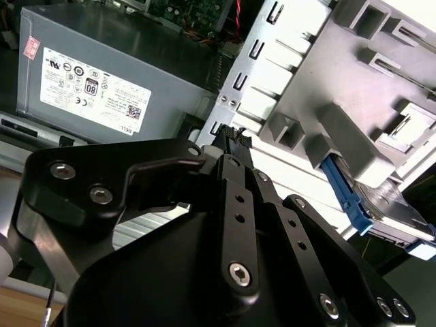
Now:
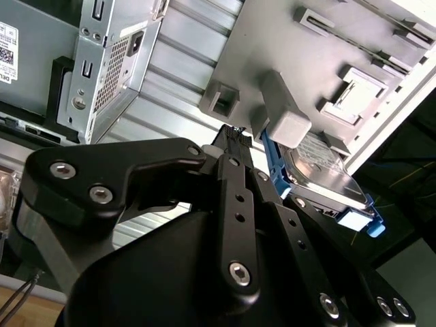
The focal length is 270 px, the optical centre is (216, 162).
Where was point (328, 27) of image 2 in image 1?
[393, 68]
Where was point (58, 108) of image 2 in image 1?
hidden
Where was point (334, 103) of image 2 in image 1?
[388, 133]
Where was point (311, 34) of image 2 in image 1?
[374, 72]
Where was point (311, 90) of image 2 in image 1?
[367, 122]
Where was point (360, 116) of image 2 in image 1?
[411, 146]
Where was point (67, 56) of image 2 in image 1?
[191, 113]
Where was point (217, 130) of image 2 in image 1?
[273, 156]
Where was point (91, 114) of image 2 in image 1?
hidden
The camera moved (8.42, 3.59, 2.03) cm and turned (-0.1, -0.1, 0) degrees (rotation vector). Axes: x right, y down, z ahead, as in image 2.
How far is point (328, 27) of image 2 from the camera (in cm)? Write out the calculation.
Match in image 1: (393, 68)
Lens distortion: small
Without the rotation = (393, 68) rotated by (0.1, 0.1, 0) degrees = (394, 67)
Parallax in x = 394 − 328 = 66 px
Pixels from centre = 394 − 216 = 178 px
Depth = (focal length × move right − pixels from centre × move ahead) ÷ parallax = (270 × 8.42 − 178 × 2.03) ÷ 66 = (2273.4 − 361.34) ÷ 66 = 1912.06 ÷ 66 = 29.0 cm
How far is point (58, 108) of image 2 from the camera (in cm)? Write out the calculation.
Match in image 1: hidden, so can't triangulate
Depth ≈ 19.4 cm
